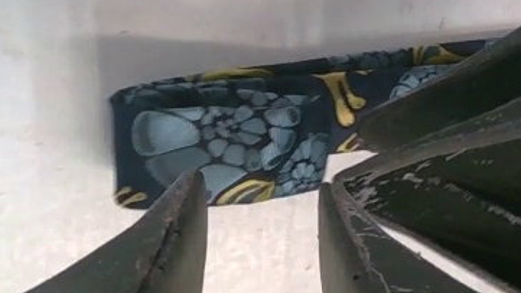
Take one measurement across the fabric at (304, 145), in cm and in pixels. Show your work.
Physical span: about 5.2 cm
Opposite edges: (294, 62), (310, 190)
Apparent span = sqrt((310 - 294)^2 + (190 - 62)^2) = 129 px
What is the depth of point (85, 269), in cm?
9.2
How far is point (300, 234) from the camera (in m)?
0.269
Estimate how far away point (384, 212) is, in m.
0.193
